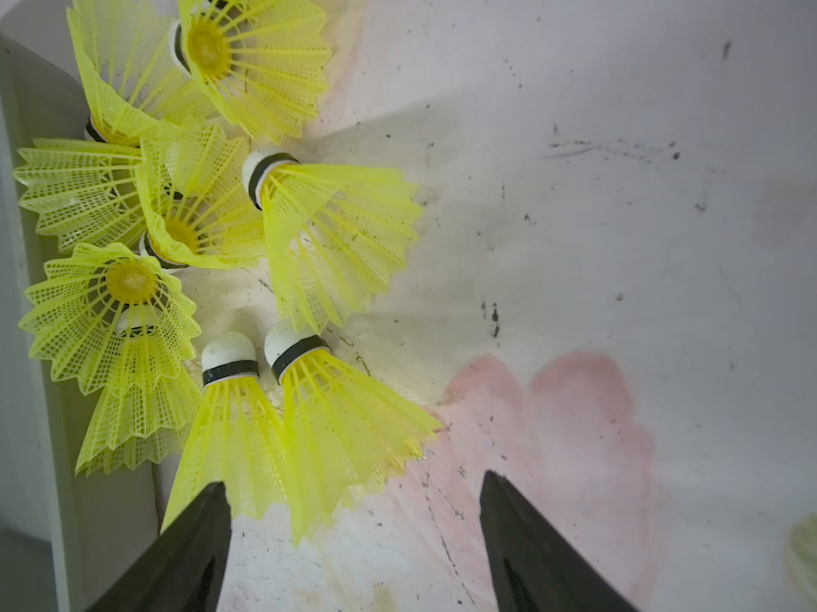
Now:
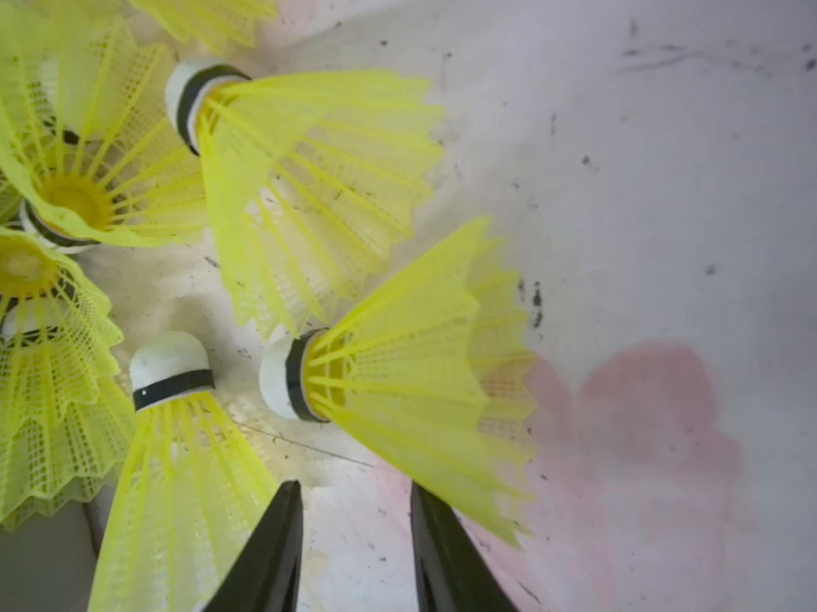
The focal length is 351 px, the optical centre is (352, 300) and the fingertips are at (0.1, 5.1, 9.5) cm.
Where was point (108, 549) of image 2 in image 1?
[182, 474]
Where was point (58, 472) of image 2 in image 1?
[151, 421]
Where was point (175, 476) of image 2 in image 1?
[228, 431]
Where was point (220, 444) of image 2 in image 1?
[260, 414]
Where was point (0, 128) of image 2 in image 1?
[147, 194]
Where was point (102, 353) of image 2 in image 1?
[184, 343]
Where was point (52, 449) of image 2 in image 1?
[148, 407]
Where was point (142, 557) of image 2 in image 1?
[205, 479]
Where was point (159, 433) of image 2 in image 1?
[219, 402]
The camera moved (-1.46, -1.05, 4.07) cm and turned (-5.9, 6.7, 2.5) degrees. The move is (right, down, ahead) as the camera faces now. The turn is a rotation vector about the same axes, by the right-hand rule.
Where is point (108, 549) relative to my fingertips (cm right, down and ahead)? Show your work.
Same point in image 1: (182, 474)
Lens distortion: small
Without the rotation = (182, 474) rotated by (5.9, -6.7, -2.5) degrees = (145, 449)
Shift in y = 449 - 549 = -100 px
Pixels from centre = 449 - 300 = 149 px
Depth = (focal length * move down - pixels from centre * move ahead) / shift = (351 * (-1.05) - 149 * 4.07) / (-100) = (-368.55 - 606.43) / (-100) = -974.98 / (-100) = 9.7 cm
Right of the camera ≈ -6.8 cm
Down from the camera ≈ 6.5 cm
From the fingertips = (right, down, depth) - fingertips = (-6.8, 6.5, 9.7) - (0.1, 5.1, 9.5) = (-6.9, 1.4, 0.2) cm
Between the fingers? no
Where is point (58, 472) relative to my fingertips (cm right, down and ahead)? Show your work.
Same point in image 1: (151, 421)
Lens distortion: small
Without the rotation = (151, 421) rotated by (5.9, -6.7, -2.5) degrees = (105, 399)
Shift in y = 399 - 472 = -73 px
Pixels from centre = 399 - 300 = 99 px
Depth = (focal length * move down - pixels from centre * move ahead) / shift = (351 * (-1.05) - 99 * 4.07) / (-73) = (-368.55 - 402.93) / (-73) = -771.48 / (-73) = 10.6 cm
Right of the camera ≈ -8.9 cm
Down from the camera ≈ 4.9 cm
From the fingertips = (right, down, depth) - fingertips = (-8.9, 4.9, 10.6) - (0.1, 5.1, 9.5) = (-9.0, -0.2, 1.1) cm
Between the fingers? no
